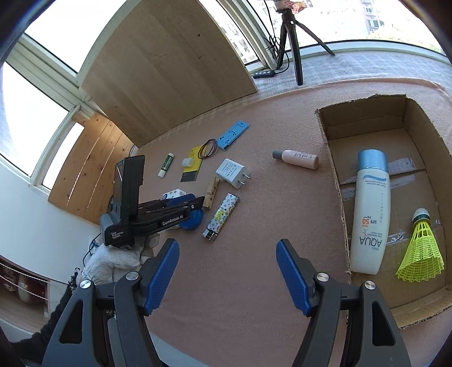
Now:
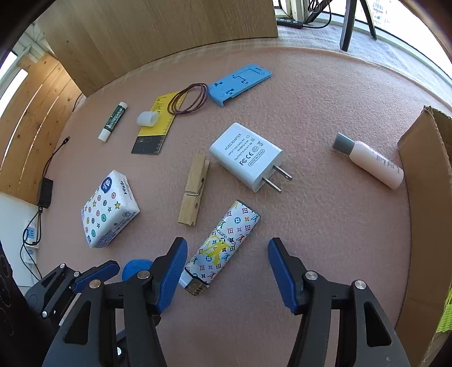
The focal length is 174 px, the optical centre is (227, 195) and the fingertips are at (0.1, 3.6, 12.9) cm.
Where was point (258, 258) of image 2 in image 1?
[238, 217]
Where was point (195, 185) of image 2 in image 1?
[210, 189]
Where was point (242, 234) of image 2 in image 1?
[230, 206]
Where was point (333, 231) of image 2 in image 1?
[275, 198]
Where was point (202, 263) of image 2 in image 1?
[213, 222]
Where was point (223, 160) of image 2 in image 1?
[222, 176]
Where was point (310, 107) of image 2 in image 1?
[266, 140]
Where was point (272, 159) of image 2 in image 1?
[239, 170]
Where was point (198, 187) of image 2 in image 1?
[212, 190]
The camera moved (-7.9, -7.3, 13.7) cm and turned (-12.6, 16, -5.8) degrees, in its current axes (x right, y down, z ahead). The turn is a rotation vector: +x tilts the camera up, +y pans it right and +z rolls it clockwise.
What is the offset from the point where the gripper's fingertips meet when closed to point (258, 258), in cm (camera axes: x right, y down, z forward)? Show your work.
Match in image 1: (238, 217)
Lens distortion: small
With the camera's turn undone = (238, 217) rotated by (12.6, -16, 5.8) degrees = (188, 177)
Parallax in y = 177 − 258 = -81 px
Pixels from centre = 177 − 195 = -18 px
Depth = (focal length × move down − pixels from centre × move ahead) / parallax = (174 × (-7.3) − (-18) × 13.7) / (-81) = (-1270.2 − (-246.6)) / (-81) = -1023.6 / (-81) = 12.6 cm
Right of the camera ≈ 2.4 cm
Down from the camera ≈ 4.8 cm
From the fingertips = (right, down, depth) − fingertips = (2.4, 4.8, 12.6) − (0.1, 3.6, 12.9) = (2.3, 1.2, -0.3) cm
Between the fingers? maybe
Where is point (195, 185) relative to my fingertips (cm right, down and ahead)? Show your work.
Match in image 1: (210, 189)
Lens distortion: small
With the camera's turn undone = (210, 189) rotated by (12.6, -16, 5.8) degrees = (159, 143)
Parallax in y = 143 − 185 = -42 px
Pixels from centre = 143 − 195 = -52 px
Depth = (focal length × move down − pixels from centre × move ahead) / parallax = (174 × (-7.3) − (-52) × 13.7) / (-42) = (-1270.2 − (-712.4)) / (-42) = -557.8 / (-42) = 13.3 cm
Right of the camera = (x − centre x) × depth / focal length = (195 − 227) × 13.3 / 174 = -2.4 cm
Down from the camera = (y − centre y) × depth / focal length = (185 − 195) × 13.3 / 174 = -0.8 cm
From the fingertips = (right, down, depth) − fingertips = (-2.4, -0.8, 13.3) − (0.1, 3.6, 12.9) = (-2.5, -4.4, 0.4) cm
Between the fingers? no
